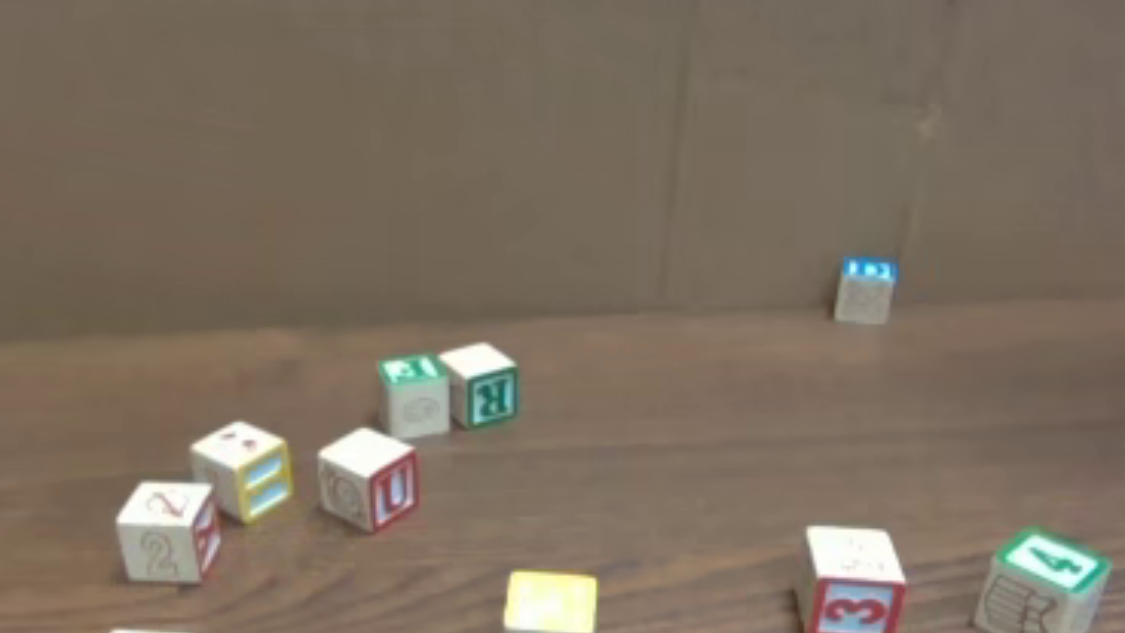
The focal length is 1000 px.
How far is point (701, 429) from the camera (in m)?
0.499
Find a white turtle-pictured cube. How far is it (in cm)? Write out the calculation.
Location: (169, 521)
Edge pixels: (117, 533), (218, 533)
Apparent size = 218 - 117 = 101 px
True size ~ 3.8 cm
Distance = focal length * true size / apparent size = 1000 * 3.8 / 101 = 37.6 cm
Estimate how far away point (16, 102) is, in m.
0.574
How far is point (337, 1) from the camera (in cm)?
54.5
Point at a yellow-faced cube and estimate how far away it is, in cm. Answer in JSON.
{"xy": [551, 597], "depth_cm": 33.6}
